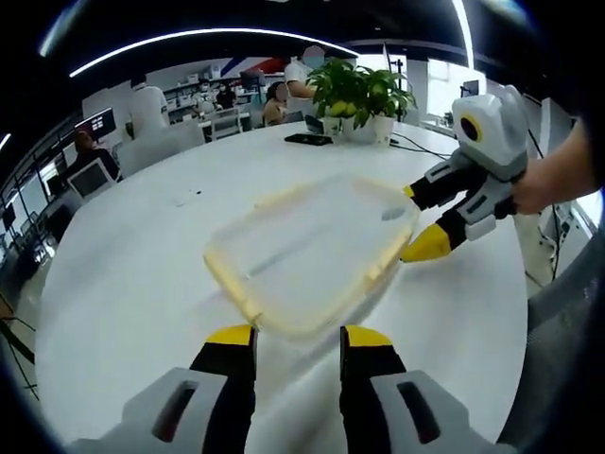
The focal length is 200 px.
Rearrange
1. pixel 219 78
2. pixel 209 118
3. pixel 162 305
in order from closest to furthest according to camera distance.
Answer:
1. pixel 162 305
2. pixel 209 118
3. pixel 219 78

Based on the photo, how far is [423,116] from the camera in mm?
3471

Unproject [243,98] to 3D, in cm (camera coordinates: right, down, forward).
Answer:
(-131.1, -319.9, 379.0)

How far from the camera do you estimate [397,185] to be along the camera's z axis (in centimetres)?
36.0

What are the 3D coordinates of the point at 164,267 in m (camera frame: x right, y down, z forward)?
(-0.172, 0.041, 0.212)

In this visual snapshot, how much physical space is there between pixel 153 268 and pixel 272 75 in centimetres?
614.1

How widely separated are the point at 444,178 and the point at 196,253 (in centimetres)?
30.5

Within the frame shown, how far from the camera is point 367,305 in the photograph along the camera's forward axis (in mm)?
169

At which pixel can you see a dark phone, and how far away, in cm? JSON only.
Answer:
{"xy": [307, 139], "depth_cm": 64.5}

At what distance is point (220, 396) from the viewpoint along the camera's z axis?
0.144 feet

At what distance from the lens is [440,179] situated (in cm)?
16.7

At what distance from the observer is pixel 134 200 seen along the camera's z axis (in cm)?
39.8

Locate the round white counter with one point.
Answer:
[123, 284]

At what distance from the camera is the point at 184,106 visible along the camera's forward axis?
384.7 centimetres

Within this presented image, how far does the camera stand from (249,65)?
4.275m

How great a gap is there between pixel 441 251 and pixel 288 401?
6.63 inches

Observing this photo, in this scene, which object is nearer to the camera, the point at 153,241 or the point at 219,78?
the point at 153,241

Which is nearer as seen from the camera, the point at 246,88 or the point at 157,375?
the point at 157,375

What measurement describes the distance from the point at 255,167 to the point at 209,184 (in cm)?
11.9
